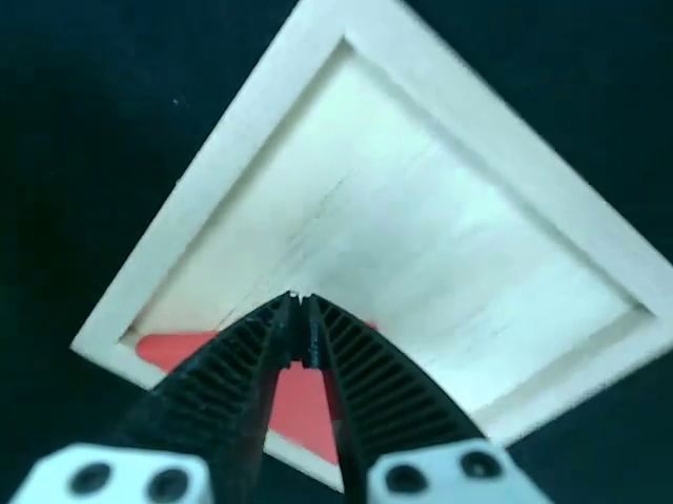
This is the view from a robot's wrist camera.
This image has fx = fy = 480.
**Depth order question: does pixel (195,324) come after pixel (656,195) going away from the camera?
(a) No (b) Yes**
b

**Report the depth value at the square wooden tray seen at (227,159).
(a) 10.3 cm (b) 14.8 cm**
a

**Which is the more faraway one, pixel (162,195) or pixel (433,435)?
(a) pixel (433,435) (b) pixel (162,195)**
b

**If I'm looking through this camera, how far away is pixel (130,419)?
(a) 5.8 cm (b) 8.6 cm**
b

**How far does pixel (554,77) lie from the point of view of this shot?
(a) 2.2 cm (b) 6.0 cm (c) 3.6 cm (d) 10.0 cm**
d

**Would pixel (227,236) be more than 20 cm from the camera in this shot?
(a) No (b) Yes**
a

